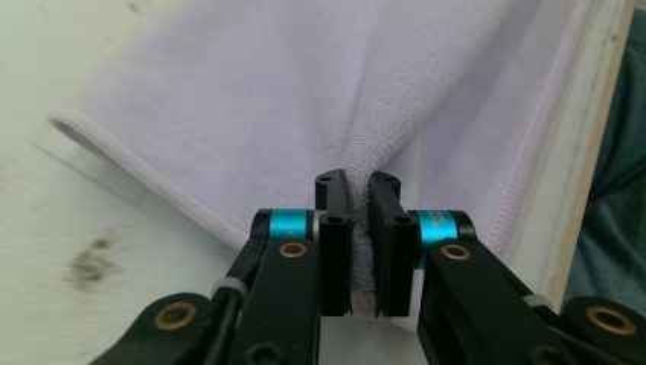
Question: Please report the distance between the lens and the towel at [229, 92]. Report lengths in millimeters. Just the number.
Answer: 172

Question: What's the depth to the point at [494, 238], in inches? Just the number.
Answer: 5.3

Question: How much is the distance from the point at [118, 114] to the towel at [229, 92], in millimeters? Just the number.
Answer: 54

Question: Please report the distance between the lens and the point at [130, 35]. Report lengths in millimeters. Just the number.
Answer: 191

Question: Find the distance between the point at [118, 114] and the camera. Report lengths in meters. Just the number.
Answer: 0.157

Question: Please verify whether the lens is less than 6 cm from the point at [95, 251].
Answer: Nope.

